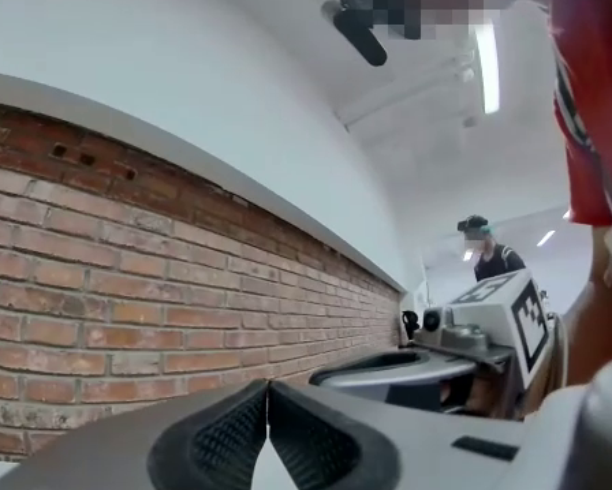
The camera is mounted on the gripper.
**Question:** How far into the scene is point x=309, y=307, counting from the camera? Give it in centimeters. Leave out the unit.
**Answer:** 92.9

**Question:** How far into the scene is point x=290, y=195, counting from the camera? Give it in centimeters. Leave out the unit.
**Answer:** 77.0

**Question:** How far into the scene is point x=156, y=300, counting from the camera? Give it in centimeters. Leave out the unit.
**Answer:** 39.9

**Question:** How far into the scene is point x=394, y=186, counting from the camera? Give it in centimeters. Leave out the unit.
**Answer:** 341.3

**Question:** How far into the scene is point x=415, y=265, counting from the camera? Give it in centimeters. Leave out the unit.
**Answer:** 291.6

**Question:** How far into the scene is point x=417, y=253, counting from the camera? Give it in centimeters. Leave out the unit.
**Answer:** 290.7

